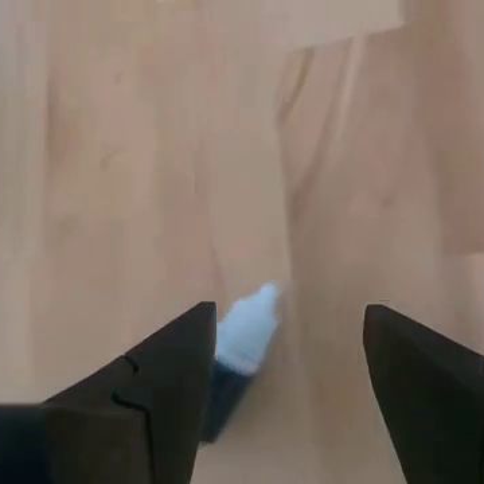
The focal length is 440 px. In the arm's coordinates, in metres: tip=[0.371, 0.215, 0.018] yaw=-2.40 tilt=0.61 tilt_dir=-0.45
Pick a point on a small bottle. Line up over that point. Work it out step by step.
Small bottle: at (248, 327)
Spot straight below the gripper: (314, 321)
Error right in the image: about -0.018 m
Error up in the image: about -0.001 m
Image right, in the arm's axes = (cos(yaw), sin(yaw)) = (cos(-2.40), sin(-2.40)) = (-0.737, -0.675)
Image up, in the arm's axes = (-sin(yaw), cos(yaw)) = (0.675, -0.737)
Move = error right * image right + error up * image up = -0.018 * (-0.737, -0.675) + (-0.001) * (0.675, -0.737) = (0.013, 0.013) m
Target = tip + move = (0.371, 0.215) + (0.013, 0.013) = (0.384, 0.228) m
Distance to move = sqrt(0.013^2 + 0.013^2) = 0.018 m
Lined up before moving (within 0.02 m)? 0.018 < 0.02, so yes
